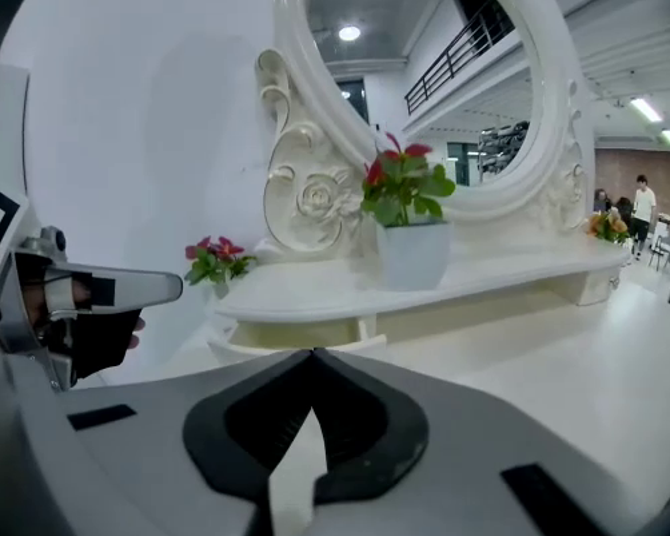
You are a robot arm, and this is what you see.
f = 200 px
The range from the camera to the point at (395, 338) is 27 centimeters.
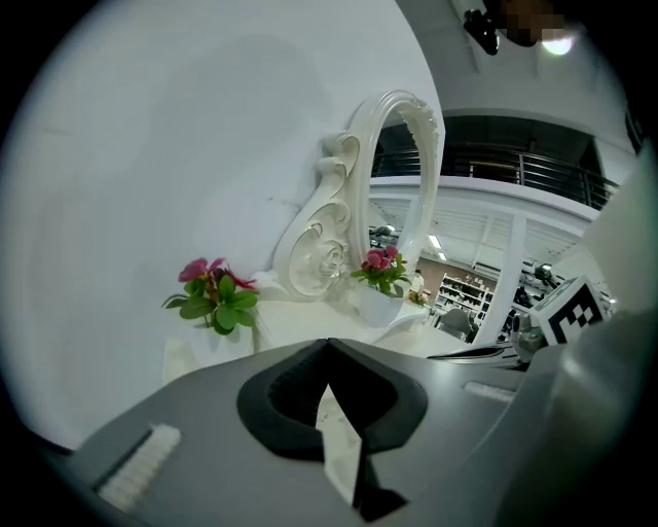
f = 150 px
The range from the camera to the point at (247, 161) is 18 centimeters.
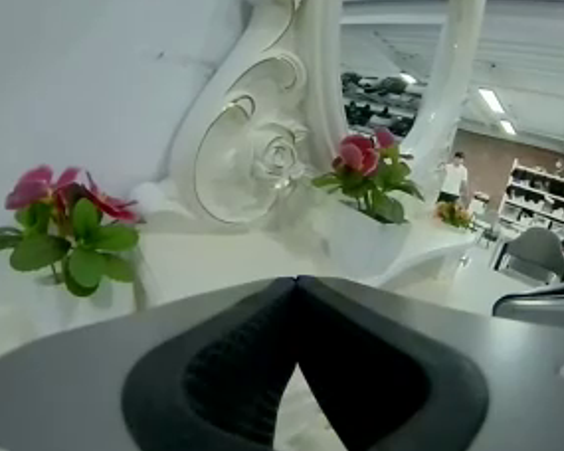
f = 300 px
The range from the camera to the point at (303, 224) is 39 centimeters.
